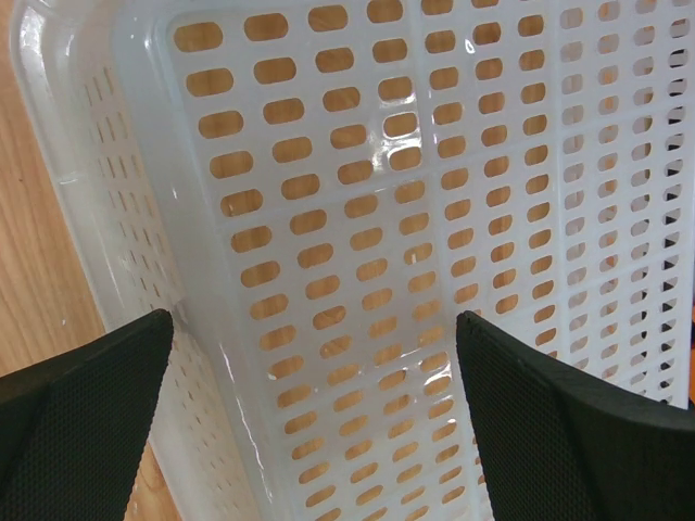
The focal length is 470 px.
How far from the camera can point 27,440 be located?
7.6cm

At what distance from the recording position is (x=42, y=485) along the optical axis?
0.08m

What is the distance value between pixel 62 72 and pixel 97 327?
4.14 inches

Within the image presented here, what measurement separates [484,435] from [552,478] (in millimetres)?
36

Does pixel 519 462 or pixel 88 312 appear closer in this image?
pixel 519 462

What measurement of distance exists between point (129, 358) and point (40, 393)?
35mm

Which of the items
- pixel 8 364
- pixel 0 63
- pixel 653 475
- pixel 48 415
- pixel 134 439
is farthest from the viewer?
pixel 8 364

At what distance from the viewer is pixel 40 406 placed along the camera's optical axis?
3.14 inches

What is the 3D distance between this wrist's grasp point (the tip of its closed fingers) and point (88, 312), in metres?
0.11

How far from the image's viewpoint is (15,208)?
0.18 m

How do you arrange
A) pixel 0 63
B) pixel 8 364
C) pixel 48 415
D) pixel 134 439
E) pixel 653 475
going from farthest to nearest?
pixel 8 364, pixel 0 63, pixel 134 439, pixel 48 415, pixel 653 475

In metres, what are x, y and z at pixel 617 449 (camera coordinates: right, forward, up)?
(0.037, 0.065, -0.026)

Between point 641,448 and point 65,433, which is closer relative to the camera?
point 641,448

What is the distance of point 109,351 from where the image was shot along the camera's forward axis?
0.344 feet

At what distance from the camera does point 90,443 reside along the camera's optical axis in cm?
9.7

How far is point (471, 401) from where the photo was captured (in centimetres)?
13.1

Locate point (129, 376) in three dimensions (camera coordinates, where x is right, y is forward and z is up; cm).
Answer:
(-5.5, 11.5, -2.9)

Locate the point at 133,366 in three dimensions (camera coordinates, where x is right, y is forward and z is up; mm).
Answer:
(-55, 117, -27)

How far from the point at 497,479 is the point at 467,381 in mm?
30

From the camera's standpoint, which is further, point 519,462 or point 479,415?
point 479,415

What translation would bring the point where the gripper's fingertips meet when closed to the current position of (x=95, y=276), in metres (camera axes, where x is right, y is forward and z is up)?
(-0.096, 0.046, 0.012)

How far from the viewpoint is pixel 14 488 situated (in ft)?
0.24

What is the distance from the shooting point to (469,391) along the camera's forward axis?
134mm

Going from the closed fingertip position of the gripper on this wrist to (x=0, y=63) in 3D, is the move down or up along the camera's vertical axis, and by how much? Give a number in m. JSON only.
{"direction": "up", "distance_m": 0.092}

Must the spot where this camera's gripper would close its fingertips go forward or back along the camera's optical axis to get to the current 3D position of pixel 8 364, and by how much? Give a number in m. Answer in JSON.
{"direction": "forward", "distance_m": 0.042}
